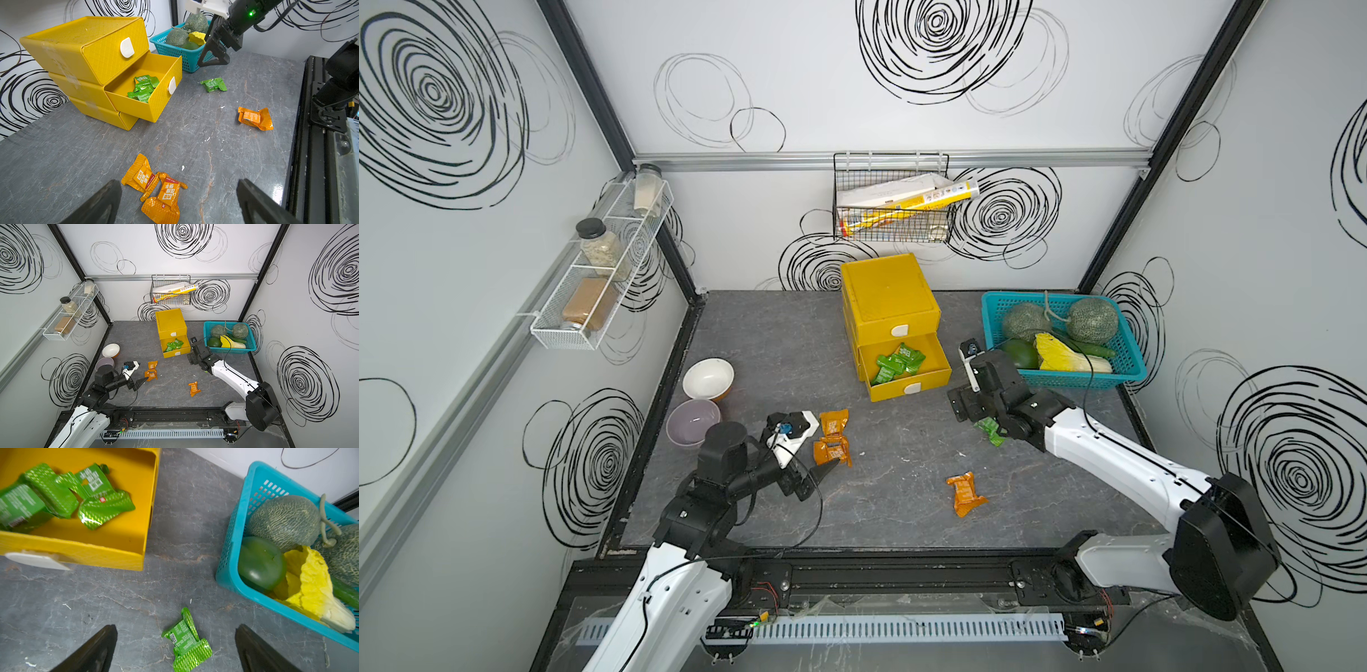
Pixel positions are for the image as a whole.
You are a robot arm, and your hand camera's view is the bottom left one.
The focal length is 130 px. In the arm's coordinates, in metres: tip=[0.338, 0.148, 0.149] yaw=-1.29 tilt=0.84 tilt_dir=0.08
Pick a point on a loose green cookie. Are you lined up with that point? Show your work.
Loose green cookie: pixel (187, 644)
Where the gripper would land if it went straight down: (159, 618)
Error right in the image ≈ 0.048 m
Error up in the image ≈ -0.037 m
Image right, in the arm's axes = (cos(yaw), sin(yaw)) = (cos(-1.29), sin(-1.29)) = (0.277, -0.961)
Image up, in the arm's axes = (-sin(yaw), cos(yaw)) = (0.961, 0.277)
Move = error right * image right + error up * image up = 0.048 * (0.277, -0.961) + (-0.037) * (0.961, 0.277) = (-0.022, -0.056) m
Target = tip + move = (0.338, 0.148) + (-0.022, -0.056) = (0.316, 0.092) m
Length of the move = sqrt((-0.022)^2 + (-0.056)^2) = 0.060 m
Lined up (within 0.02 m)? 0.060 >= 0.02, so no
